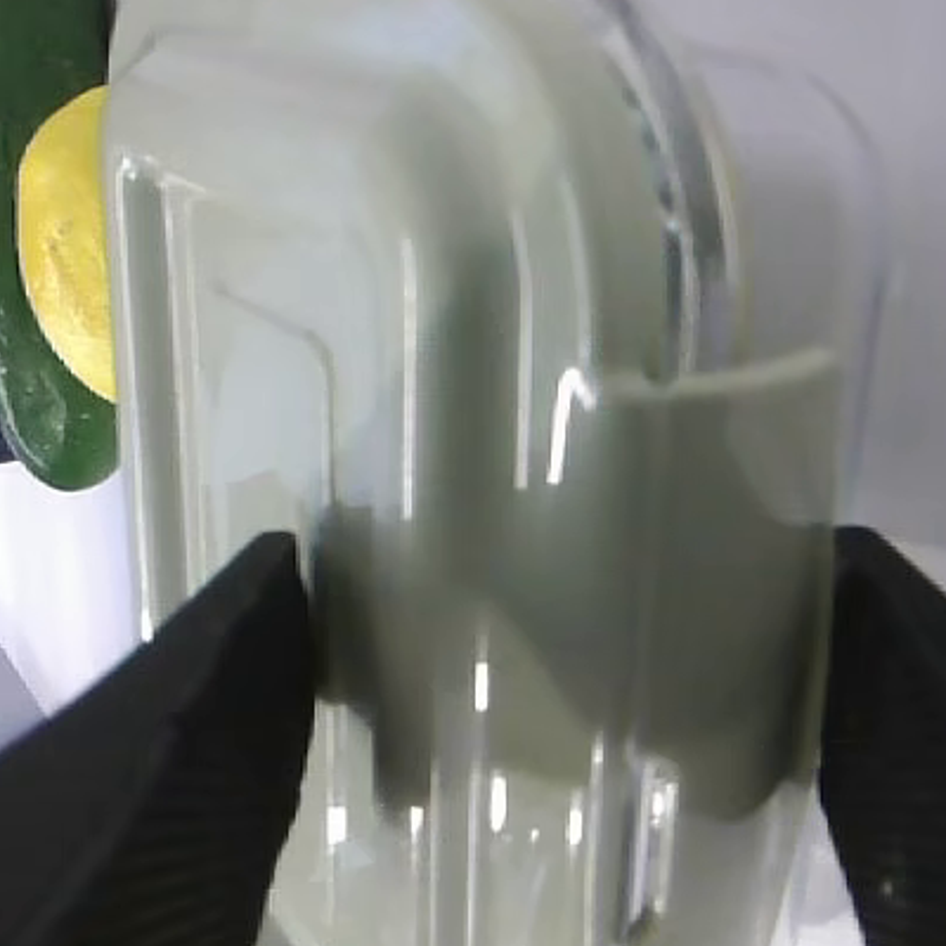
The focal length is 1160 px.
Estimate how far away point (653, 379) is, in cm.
8.5
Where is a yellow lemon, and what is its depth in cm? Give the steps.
Pixel: (62, 249)
Endpoints: (59, 111), (68, 368)
Size in pixels = √((68 - 59)² + (368 - 111)²) = 257 px
True size ≈ 5.2 cm
Depth = focal length · true size / size in pixels = 1160 · 5.2 / 257 = 23.5 cm
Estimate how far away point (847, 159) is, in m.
0.133
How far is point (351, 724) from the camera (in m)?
0.117
